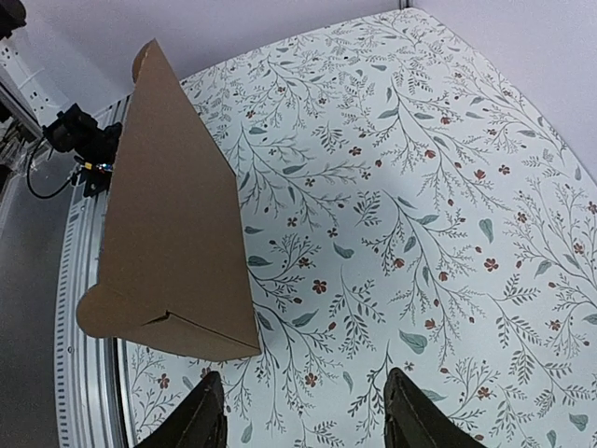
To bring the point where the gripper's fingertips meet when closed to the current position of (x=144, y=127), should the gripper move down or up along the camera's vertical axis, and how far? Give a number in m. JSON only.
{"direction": "up", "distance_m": 0.123}

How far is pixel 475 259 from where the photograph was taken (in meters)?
0.324

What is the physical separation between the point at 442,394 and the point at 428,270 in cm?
13.7

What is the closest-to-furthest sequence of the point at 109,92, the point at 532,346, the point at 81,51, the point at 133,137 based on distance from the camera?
the point at 133,137 → the point at 532,346 → the point at 81,51 → the point at 109,92

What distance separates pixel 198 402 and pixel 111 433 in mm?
405

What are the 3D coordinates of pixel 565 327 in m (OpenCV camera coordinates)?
(0.298, 0.117, 0.256)

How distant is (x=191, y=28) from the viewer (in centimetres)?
60.2

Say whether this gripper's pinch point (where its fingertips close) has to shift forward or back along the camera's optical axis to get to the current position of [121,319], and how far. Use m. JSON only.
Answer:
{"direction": "forward", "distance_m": 0.068}

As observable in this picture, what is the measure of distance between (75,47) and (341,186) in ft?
2.303

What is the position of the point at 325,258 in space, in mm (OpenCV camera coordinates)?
(29, 42, 370)

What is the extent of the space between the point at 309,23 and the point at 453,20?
1.106 feet

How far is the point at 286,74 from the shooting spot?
1.855 ft

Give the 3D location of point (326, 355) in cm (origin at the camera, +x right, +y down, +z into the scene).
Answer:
(2.8, 14.0, 31.5)

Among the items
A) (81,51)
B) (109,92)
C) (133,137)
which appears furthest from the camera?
(109,92)

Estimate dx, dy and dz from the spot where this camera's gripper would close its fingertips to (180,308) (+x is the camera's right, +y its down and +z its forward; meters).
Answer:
(-0.081, 0.005, 0.104)

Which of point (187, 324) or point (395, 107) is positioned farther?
point (395, 107)

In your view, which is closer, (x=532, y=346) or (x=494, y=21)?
(x=532, y=346)

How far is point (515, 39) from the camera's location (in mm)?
377

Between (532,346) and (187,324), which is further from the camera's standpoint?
(532,346)

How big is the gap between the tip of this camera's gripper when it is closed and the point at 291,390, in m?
0.245

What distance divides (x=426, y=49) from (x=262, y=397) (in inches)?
24.92

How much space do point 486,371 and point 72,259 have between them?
2.103ft

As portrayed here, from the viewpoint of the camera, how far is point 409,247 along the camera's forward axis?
0.351 m

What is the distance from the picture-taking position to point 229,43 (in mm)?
661

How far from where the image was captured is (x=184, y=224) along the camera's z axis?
24.2 cm

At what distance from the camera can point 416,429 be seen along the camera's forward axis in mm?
63

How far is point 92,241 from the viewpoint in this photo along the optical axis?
477 mm
